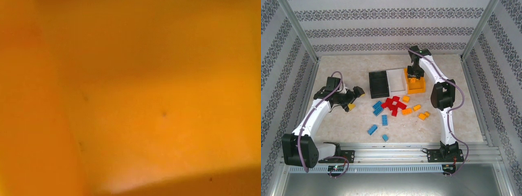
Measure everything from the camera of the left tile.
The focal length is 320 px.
At what distance from the camera does the spot at (210, 41) appear?
A) 0.65 meters
B) 0.25 meters
C) 0.40 meters
D) 0.16 meters
D
How far back from the lens is the spot at (196, 87)?
A) 0.16 meters
B) 0.27 meters
A
depth of the spot at (83, 121)
A) 0.17 meters
B) 0.11 meters
A
Give me the range from the camera to the spot at (251, 128).
A) 0.16 meters
B) 0.23 meters
A
Along the viewing direction, how far away is the spot at (205, 186)?
A) 0.17 meters
B) 0.08 meters
C) 0.11 meters
A
What's the distance to the spot at (80, 123) from the camera position?
A) 0.71 meters
B) 0.17 meters
C) 0.35 meters
D) 0.08 meters
B
Checking: how far is the spot at (97, 130) from my camera right now?
A) 0.08 meters
B) 0.17 meters
B
